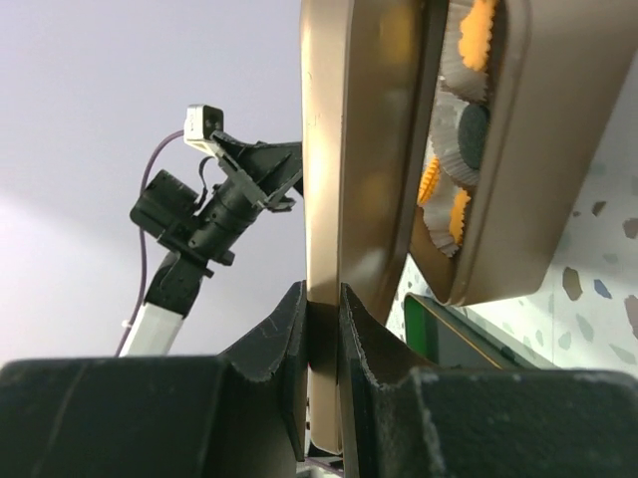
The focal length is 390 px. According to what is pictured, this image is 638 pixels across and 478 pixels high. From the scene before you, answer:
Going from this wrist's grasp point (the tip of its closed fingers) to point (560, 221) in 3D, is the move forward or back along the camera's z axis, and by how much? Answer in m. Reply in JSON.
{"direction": "forward", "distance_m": 0.064}

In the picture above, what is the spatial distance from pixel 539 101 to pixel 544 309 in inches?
5.37

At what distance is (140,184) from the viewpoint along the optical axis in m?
0.79

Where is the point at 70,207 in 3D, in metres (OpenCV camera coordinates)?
(-0.516, -0.075, 0.780)

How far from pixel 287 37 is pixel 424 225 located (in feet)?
2.03

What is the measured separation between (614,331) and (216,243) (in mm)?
397

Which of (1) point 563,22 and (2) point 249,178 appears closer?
(1) point 563,22

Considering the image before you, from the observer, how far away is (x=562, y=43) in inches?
6.26

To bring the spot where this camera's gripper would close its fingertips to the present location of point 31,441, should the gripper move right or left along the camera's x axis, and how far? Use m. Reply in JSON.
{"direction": "left", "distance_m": 0.021}

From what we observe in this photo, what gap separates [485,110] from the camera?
258 mm

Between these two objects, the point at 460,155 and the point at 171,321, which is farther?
the point at 171,321

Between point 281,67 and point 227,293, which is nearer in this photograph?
point 281,67

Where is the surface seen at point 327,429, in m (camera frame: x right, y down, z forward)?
(0.000, 0.068, 0.144)

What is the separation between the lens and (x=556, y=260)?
0.23 metres

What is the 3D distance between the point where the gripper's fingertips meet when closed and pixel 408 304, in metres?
0.32

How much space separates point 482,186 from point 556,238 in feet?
0.23

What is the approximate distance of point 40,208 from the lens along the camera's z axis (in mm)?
773

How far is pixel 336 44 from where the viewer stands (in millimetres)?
87

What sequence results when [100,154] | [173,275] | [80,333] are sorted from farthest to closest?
[80,333], [100,154], [173,275]

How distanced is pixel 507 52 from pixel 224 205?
353 mm

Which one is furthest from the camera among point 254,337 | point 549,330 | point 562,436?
point 549,330

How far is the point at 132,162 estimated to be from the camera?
0.78 metres

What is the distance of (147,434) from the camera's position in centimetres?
3.0

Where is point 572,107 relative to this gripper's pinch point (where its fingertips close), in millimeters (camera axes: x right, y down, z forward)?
(112, -80, 25)

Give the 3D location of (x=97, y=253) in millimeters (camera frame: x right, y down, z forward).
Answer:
(-476, 17, 806)

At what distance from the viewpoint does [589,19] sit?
15.8cm

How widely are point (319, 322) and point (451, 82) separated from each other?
0.774ft
